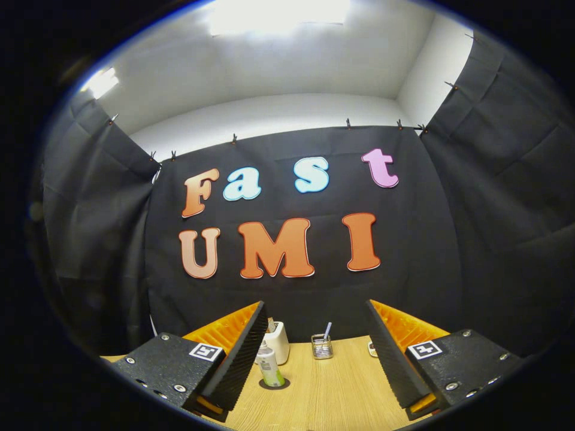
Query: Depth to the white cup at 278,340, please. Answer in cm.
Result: 53.2 cm.
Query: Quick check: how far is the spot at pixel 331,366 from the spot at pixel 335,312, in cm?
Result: Close to 30.3 cm.
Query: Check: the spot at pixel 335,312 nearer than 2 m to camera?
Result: yep
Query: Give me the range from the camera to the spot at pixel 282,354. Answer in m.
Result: I'd say 0.507 m.
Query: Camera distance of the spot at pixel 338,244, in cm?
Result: The spot at pixel 338,244 sits about 84.0 cm away.
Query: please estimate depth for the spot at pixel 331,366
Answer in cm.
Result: The camera is 46.0 cm from the spot at pixel 331,366.
